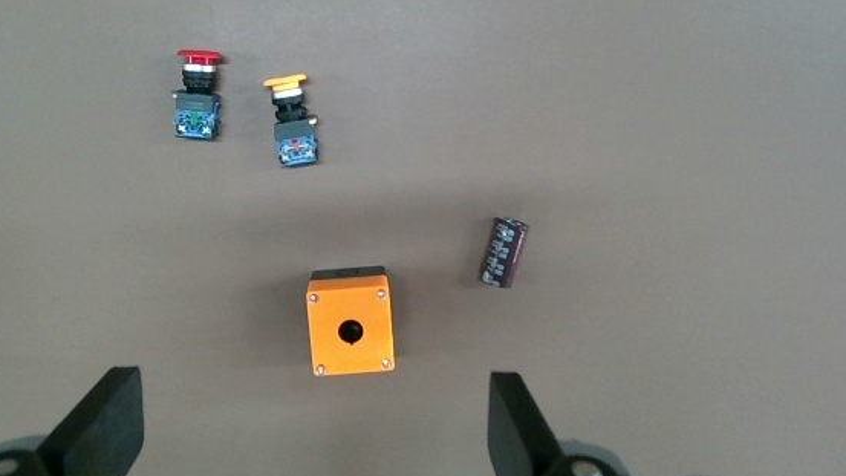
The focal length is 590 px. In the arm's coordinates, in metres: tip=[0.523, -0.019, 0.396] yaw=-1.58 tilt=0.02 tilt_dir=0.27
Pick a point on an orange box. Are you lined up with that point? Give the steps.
Orange box: pixel (351, 322)
Where the gripper would land: (347, 192)
Gap right in the image ~ 0.003 m
Gap up in the image ~ -0.108 m
Image right, in the arm's axes = (cos(yaw), sin(yaw)) = (cos(-1.58), sin(-1.58)) = (-0.009, -1.000)
Image up, in the arm's axes = (-sin(yaw), cos(yaw)) = (1.000, -0.009)
Move = gap right * image right + gap up * image up = 0.003 * (-0.009, -1.000) + (-0.108) * (1.000, -0.009) = (-0.108, -0.002) m
Goal = tip + move = (0.523, -0.019) + (-0.108, -0.002) = (0.415, -0.021) m
Distance to move = sqrt((-0.108)**2 + (-0.002)**2) = 0.108 m
Lined up (within 0.02 m)? 0.108 >= 0.02, so no
